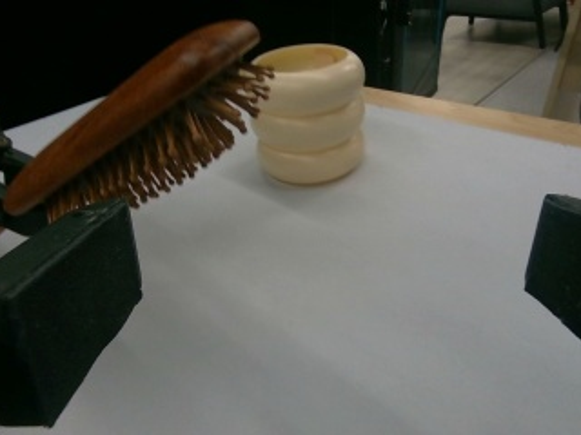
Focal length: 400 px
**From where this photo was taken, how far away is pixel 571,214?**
approximately 3.0 inches

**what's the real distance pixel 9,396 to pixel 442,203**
approximately 11.9 inches

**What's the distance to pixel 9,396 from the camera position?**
approximately 2.4 inches

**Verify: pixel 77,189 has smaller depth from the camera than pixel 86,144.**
nope

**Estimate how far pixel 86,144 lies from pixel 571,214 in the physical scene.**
approximately 5.8 inches

